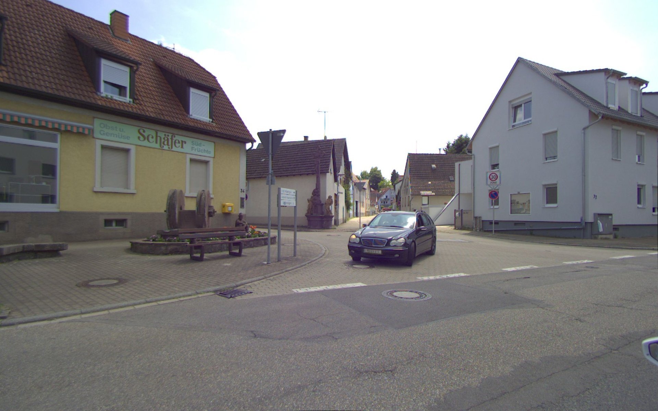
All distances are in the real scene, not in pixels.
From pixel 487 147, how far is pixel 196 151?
2030 centimetres

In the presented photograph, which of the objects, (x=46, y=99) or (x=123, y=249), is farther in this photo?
(x=46, y=99)

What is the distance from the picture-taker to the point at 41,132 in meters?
12.6

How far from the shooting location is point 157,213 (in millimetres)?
14002

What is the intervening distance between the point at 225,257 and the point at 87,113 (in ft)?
26.9

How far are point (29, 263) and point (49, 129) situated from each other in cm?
604

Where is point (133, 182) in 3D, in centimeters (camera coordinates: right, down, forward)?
(-782, -97, 1334)

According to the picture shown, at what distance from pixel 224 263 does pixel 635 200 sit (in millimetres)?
25004

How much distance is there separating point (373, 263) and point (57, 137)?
11.3 metres

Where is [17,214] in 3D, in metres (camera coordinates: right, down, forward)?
(-9.84, 0.20, 10.58)

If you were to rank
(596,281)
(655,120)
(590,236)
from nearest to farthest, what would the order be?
(596,281)
(590,236)
(655,120)

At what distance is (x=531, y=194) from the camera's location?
21408 millimetres

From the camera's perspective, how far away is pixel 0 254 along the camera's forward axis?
758cm

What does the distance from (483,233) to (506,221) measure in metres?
3.25

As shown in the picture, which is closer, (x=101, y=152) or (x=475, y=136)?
(x=101, y=152)

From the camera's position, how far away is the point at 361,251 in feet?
28.6

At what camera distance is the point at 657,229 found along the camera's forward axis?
22.0 metres

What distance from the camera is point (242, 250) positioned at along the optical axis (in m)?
10.3

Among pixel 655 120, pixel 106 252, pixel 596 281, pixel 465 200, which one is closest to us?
pixel 596 281

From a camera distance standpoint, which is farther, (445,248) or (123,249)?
(445,248)

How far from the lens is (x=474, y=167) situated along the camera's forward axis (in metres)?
26.2

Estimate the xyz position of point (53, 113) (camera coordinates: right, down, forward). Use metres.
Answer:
(-9.34, -3.06, 11.35)

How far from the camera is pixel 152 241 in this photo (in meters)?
9.52
